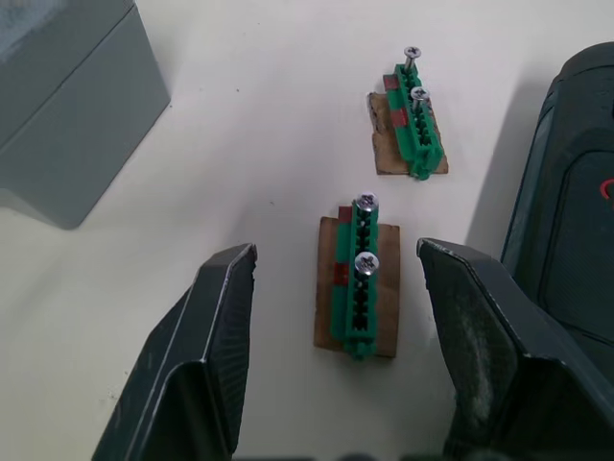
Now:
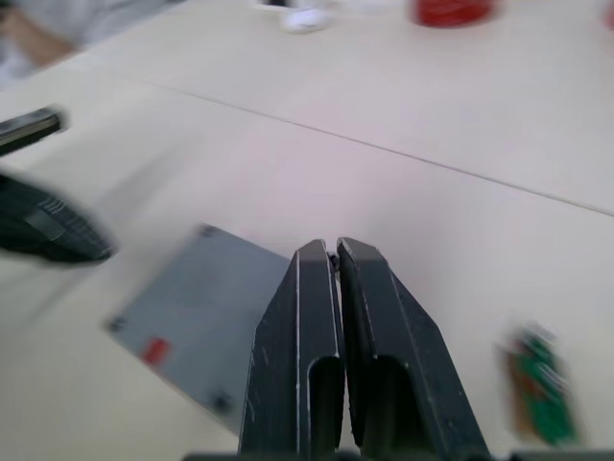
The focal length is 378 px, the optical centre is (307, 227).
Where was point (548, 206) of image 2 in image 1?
out of view
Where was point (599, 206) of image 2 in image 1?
out of view
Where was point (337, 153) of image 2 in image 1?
out of view
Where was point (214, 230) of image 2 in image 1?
moved
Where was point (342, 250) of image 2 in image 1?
on the gripper
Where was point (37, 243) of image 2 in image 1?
out of view
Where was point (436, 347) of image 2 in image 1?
on the gripper
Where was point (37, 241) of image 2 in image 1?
out of view
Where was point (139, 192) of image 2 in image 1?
out of view
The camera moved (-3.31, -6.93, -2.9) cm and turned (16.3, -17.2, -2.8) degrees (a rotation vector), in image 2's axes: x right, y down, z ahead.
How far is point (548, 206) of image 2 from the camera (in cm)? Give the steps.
In image 1: out of view, so can't triangulate
Depth by eye ≈ 23.2 cm
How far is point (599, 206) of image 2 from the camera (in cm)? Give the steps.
In image 1: out of view, so can't triangulate
Depth by eye ≈ 22.4 cm
